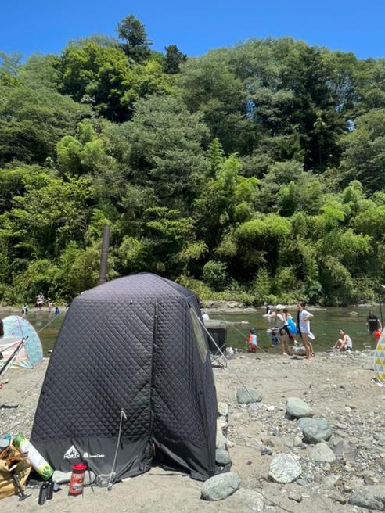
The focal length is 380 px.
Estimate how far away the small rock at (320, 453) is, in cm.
500.0
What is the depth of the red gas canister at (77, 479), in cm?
424.6
